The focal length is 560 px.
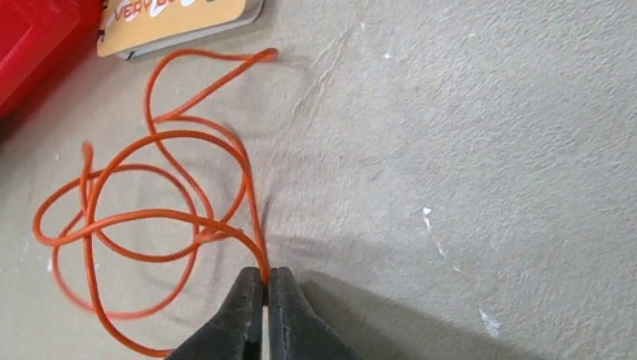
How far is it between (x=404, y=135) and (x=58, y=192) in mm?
162

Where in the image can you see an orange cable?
(154, 213)

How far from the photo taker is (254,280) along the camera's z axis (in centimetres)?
13.0

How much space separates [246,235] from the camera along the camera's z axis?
0.164 metres

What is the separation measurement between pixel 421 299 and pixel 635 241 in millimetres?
44

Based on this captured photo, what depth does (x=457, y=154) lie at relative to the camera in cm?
12.9

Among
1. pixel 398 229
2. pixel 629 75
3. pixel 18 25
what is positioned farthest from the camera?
pixel 18 25

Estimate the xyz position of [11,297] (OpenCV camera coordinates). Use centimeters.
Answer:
(-14.8, 5.6, 25.4)

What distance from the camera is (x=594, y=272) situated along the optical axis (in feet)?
0.354

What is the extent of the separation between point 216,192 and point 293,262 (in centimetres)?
3.9

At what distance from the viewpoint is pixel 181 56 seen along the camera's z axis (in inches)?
7.78

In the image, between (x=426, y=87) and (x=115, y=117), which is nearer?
(x=426, y=87)

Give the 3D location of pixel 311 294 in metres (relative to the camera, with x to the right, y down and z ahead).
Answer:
(-0.002, 0.030, 0.147)

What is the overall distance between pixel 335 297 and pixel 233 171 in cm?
5.4

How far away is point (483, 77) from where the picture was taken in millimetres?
128

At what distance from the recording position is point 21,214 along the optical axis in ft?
0.853

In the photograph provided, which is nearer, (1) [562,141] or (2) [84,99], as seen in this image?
(1) [562,141]

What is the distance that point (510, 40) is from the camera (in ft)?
0.414
